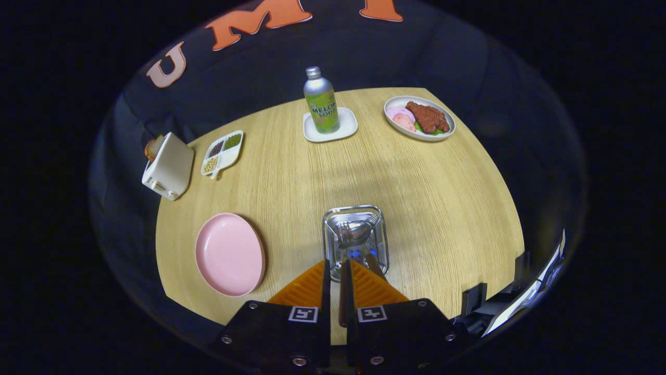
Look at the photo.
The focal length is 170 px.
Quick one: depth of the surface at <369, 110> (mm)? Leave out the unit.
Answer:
431
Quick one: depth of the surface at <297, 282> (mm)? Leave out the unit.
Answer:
101
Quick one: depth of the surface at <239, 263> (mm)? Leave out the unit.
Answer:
284
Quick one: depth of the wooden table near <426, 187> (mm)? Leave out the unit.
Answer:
304
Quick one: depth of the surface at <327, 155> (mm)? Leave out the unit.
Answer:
374
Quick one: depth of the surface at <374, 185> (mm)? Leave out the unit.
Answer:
324
